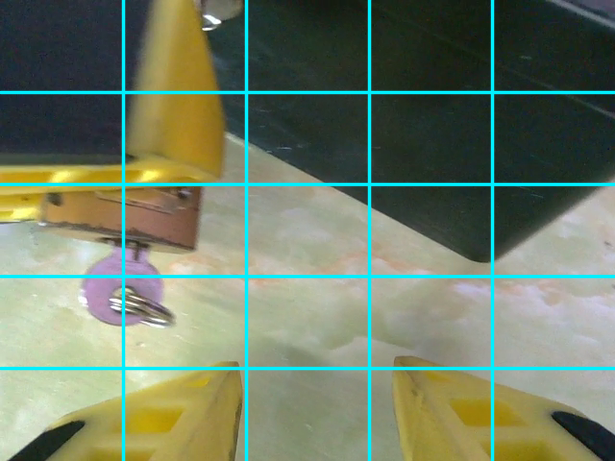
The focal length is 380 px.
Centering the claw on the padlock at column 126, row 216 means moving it 4 centimetres to the left and 4 centimetres up.
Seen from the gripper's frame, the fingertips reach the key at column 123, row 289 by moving 4 centimetres to the left, 3 centimetres up and 0 centimetres back.
